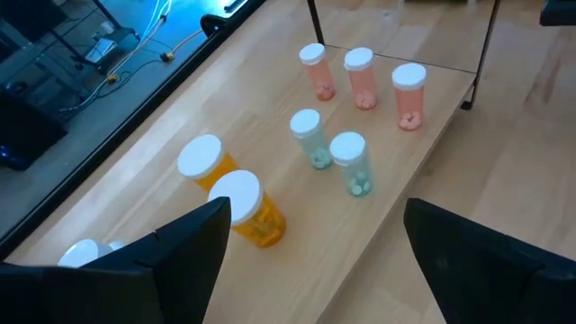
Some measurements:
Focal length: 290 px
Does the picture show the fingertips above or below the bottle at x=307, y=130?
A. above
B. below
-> B. below
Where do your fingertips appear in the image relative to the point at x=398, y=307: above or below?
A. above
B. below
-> A. above
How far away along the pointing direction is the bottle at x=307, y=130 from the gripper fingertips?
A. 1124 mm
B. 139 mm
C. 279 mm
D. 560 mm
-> B. 139 mm
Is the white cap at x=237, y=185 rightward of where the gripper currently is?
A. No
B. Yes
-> A. No
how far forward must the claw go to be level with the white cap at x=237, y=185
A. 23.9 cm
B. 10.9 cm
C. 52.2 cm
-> B. 10.9 cm
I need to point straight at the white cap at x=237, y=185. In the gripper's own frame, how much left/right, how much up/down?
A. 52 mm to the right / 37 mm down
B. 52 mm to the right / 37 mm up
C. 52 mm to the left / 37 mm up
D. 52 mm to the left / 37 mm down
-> D. 52 mm to the left / 37 mm down
